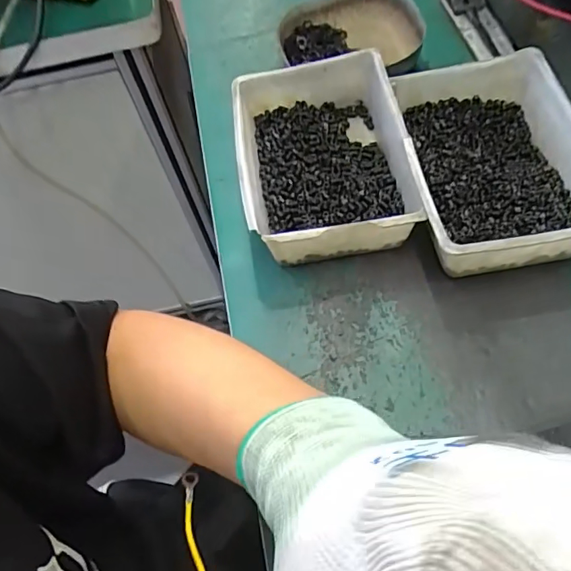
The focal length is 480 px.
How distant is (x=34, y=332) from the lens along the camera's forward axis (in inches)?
10.27

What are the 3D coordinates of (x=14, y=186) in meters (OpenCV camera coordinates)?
(-0.423, -0.147, 0.808)

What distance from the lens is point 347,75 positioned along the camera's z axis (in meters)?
0.474

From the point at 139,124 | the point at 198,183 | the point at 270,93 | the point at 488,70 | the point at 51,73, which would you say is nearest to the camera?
the point at 488,70

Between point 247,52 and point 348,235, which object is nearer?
point 348,235

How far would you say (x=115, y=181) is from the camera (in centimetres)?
82.3

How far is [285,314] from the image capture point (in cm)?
39.5

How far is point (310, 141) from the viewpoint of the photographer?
470 millimetres

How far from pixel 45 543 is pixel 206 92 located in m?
0.495

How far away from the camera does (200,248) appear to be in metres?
0.923

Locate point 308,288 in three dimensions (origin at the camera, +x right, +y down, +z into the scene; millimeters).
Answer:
(20, 5, 401)

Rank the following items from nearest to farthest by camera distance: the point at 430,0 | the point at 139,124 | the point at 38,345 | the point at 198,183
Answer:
the point at 38,345
the point at 430,0
the point at 139,124
the point at 198,183

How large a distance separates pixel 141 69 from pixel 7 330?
552 mm

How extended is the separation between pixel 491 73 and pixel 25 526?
477 millimetres

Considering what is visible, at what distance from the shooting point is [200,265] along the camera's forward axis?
36.51 inches

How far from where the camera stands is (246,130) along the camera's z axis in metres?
0.465

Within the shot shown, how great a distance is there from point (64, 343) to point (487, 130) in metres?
0.386

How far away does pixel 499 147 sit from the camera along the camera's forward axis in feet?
1.411

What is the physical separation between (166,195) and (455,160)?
1.846ft

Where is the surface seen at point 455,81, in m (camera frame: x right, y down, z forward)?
(0.151, -0.175, 0.440)

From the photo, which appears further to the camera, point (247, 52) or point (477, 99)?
point (247, 52)

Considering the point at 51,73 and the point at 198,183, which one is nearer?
the point at 51,73

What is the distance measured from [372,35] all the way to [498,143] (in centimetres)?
21.4
